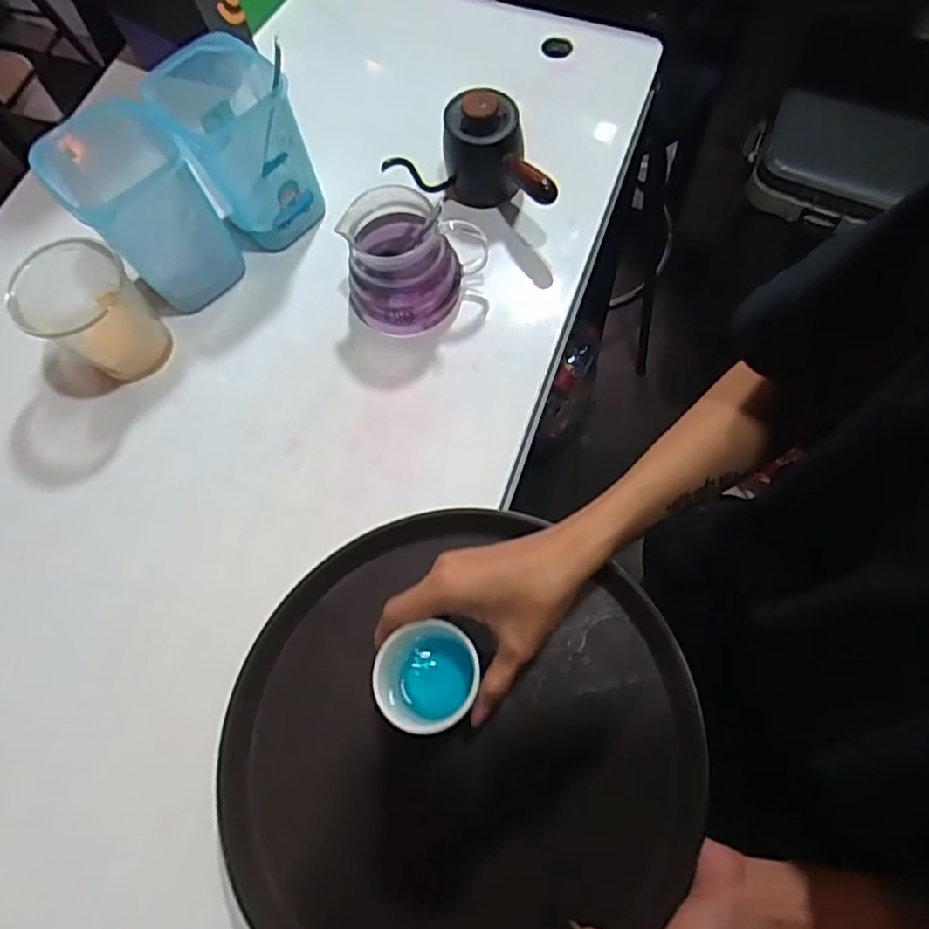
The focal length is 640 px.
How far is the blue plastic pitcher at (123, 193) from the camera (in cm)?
56.8
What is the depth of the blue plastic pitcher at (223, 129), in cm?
59.0
